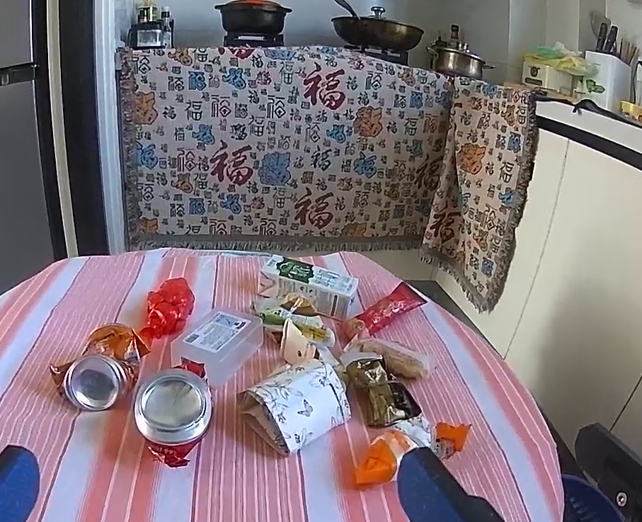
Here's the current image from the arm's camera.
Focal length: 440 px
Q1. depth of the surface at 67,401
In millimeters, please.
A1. It's roughly 315 mm from the lens.

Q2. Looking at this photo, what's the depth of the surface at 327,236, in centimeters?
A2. Approximately 129.8 cm.

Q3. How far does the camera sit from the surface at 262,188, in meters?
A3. It's roughly 1.188 m from the lens.

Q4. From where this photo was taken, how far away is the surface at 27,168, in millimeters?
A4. Looks like 945 mm.

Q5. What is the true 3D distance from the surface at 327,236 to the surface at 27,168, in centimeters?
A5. roughly 87.9 cm

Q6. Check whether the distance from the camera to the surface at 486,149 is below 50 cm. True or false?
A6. false

